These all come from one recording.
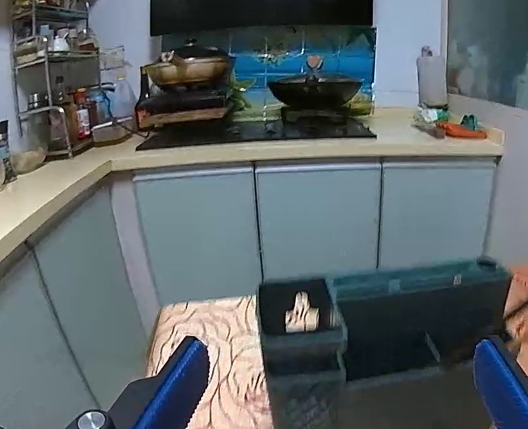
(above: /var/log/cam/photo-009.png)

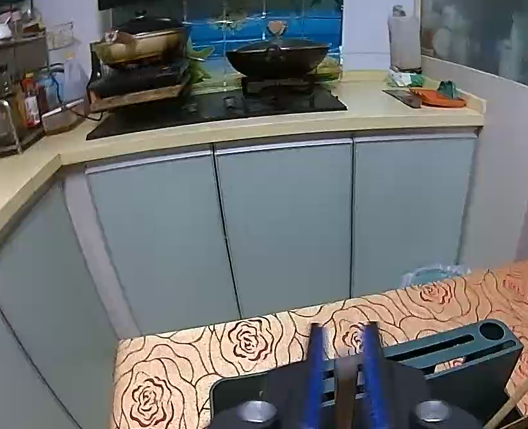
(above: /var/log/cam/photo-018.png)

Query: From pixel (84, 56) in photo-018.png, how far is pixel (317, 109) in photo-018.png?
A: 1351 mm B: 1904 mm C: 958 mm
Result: C
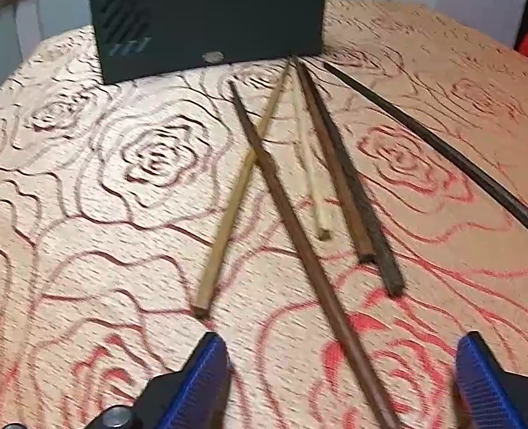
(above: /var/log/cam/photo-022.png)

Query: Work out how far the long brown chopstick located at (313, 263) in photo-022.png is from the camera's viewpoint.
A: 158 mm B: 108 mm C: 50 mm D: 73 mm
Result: A
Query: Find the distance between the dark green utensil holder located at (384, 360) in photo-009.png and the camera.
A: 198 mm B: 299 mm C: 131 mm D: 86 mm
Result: B
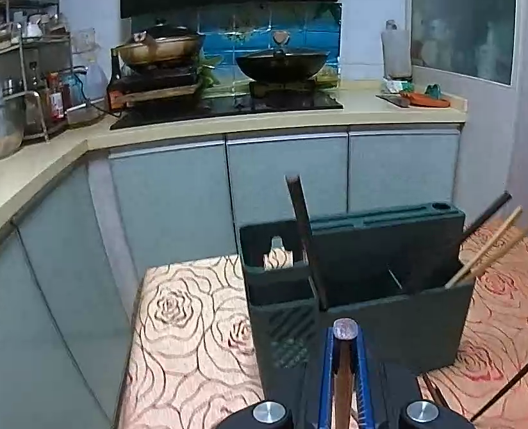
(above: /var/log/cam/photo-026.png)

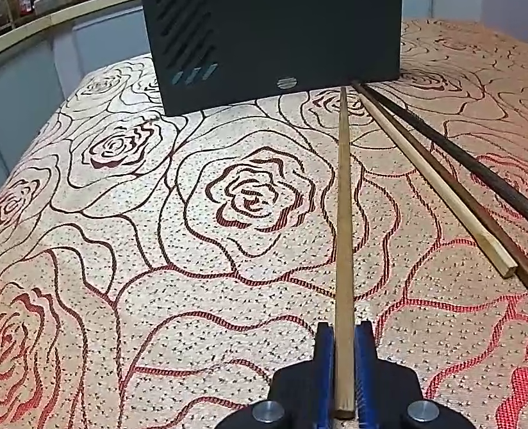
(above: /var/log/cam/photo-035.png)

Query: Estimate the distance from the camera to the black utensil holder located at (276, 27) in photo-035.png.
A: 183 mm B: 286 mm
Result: B
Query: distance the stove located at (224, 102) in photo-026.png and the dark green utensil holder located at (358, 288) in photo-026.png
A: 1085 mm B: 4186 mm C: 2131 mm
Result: A
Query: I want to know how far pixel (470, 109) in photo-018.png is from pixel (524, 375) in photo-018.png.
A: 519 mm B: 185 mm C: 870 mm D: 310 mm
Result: C
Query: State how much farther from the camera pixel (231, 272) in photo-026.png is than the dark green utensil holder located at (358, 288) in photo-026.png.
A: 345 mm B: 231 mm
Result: B
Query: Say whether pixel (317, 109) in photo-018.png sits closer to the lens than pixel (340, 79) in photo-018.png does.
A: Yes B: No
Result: A
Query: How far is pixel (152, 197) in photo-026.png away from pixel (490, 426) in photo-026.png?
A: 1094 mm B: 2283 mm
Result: A
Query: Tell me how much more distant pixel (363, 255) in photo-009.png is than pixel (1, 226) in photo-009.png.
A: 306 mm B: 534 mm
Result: B
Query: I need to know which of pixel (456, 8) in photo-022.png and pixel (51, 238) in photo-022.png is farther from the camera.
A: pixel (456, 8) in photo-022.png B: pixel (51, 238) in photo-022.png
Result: A
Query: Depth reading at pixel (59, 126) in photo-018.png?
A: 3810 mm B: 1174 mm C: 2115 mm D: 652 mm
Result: B
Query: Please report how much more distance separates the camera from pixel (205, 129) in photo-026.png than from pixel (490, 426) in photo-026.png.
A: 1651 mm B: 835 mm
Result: B
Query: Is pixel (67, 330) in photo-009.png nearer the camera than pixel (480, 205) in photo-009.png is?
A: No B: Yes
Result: B
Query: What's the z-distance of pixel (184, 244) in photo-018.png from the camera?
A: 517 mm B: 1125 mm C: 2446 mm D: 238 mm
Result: B
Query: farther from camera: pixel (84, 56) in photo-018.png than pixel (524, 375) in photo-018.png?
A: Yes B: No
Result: A
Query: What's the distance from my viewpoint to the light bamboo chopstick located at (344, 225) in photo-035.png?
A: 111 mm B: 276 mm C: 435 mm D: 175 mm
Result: D
